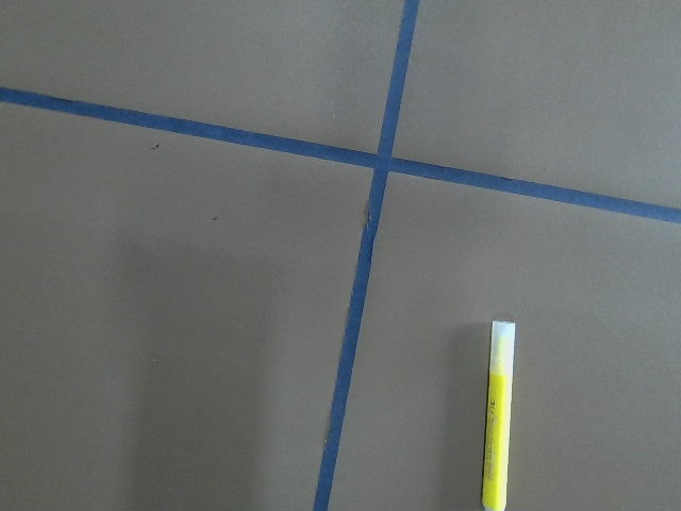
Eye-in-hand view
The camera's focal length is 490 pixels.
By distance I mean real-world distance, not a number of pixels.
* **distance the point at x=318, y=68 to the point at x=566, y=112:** 18.2cm.
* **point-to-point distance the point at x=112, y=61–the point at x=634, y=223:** 39.2cm.
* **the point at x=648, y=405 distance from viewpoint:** 35.3cm.
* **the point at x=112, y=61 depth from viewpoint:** 34.9cm.
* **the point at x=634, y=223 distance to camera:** 35.6cm.
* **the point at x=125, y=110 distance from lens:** 34.8cm.
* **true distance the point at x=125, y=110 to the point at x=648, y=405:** 42.9cm.
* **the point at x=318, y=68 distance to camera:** 35.2cm.
